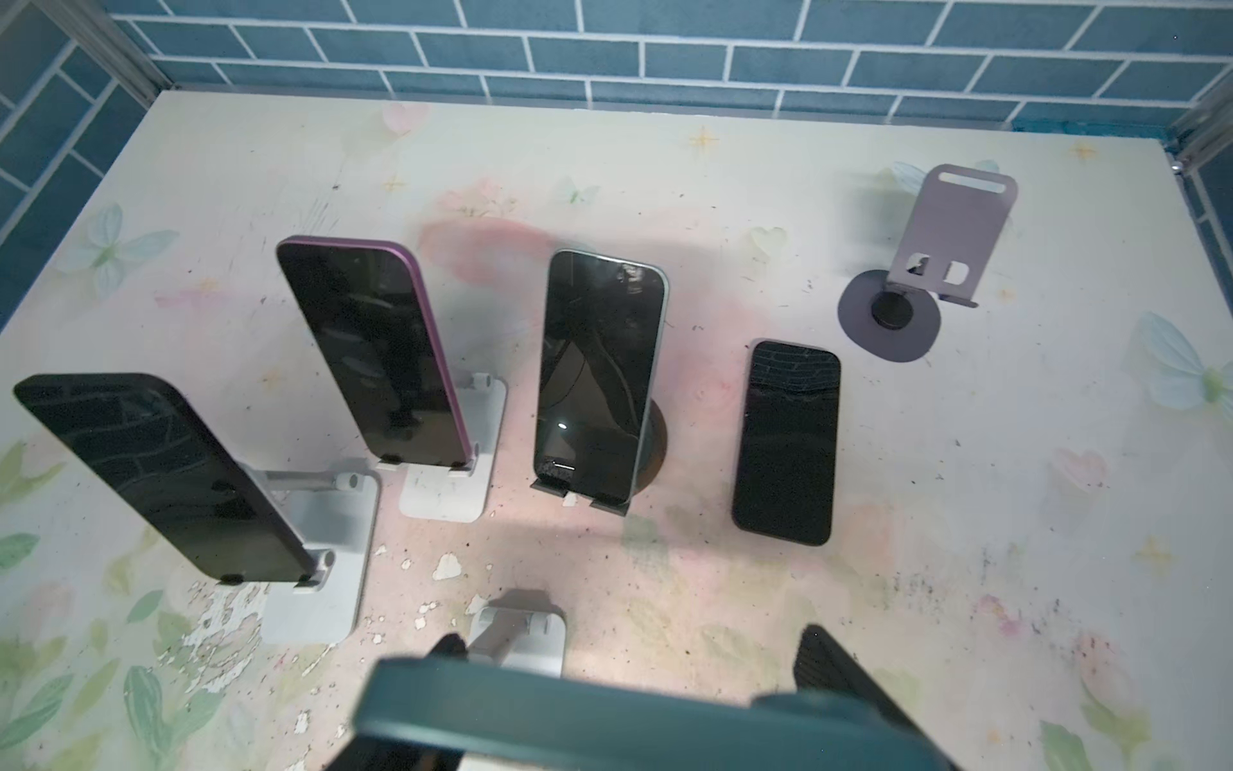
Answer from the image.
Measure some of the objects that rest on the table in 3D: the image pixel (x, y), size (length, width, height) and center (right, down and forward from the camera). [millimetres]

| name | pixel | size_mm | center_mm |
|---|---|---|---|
| purple phone stand | [959, 215] | [84, 80, 103] | [240, -82, 340] |

